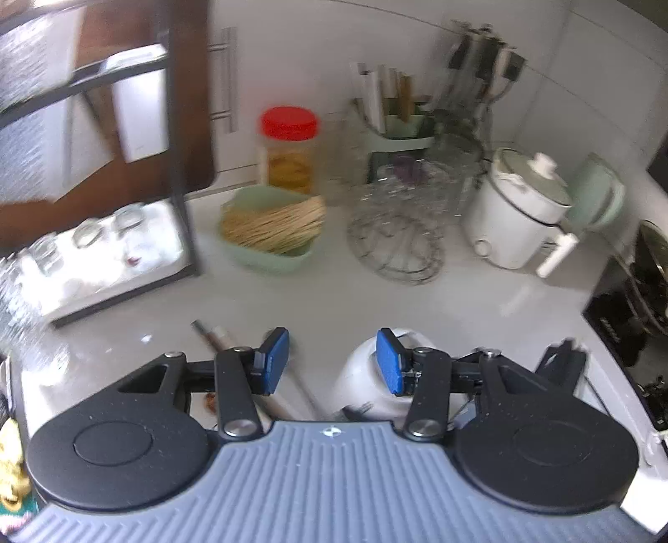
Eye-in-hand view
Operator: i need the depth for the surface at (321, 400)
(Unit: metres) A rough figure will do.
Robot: 0.33 metres.
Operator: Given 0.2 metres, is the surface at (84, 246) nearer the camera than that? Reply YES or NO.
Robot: NO.
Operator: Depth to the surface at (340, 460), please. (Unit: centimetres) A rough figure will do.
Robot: 5 centimetres.
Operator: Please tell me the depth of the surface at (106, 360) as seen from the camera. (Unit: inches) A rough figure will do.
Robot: 12 inches.
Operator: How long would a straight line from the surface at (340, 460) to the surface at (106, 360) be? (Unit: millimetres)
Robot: 384 millimetres.
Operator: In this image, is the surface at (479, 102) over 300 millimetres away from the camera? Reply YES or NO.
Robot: YES.
